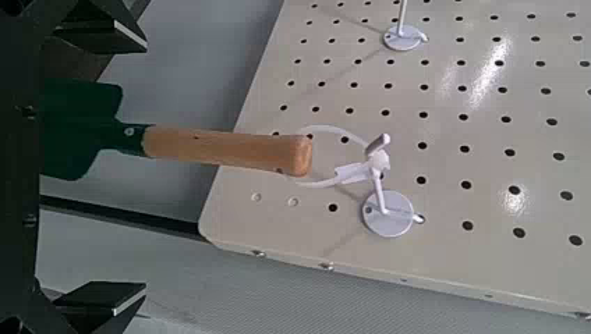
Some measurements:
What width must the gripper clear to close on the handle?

Probably around 0.6 in.

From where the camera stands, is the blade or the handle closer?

The handle.

